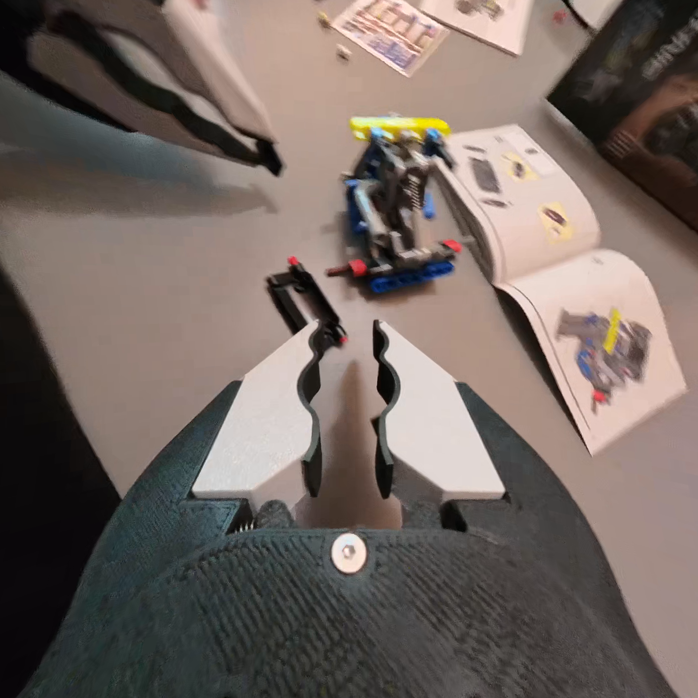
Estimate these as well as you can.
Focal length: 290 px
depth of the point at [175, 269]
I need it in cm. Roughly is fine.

Around 18 cm.

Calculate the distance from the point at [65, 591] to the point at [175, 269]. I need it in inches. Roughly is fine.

Around 6 in.

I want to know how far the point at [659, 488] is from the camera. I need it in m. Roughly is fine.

Around 0.20 m.

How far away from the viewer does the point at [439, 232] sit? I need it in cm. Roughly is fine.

Around 22 cm.

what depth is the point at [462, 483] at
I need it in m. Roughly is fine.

Around 0.06 m.

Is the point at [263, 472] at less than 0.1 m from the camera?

Yes.

